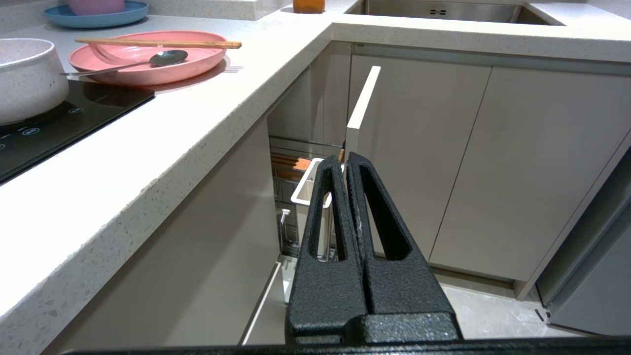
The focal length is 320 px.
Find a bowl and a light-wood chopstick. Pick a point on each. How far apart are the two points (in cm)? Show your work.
Bowl: pixel (33, 88), depth ≈ 28.5 cm
Light-wood chopstick: pixel (92, 41), depth ≈ 43.4 cm
Offset across the image ≈ 11.8 cm
Depth offset = 43.4 - 28.5 = 14.9 cm
Distance = √(offset across the image² + depth offset²) = √(11.8² + 14.9²) = 19.0 cm
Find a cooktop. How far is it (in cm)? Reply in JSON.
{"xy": [97, 102], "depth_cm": 33.7}
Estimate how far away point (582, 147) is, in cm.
71.3
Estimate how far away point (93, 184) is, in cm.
23.5
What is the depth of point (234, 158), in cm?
42.0
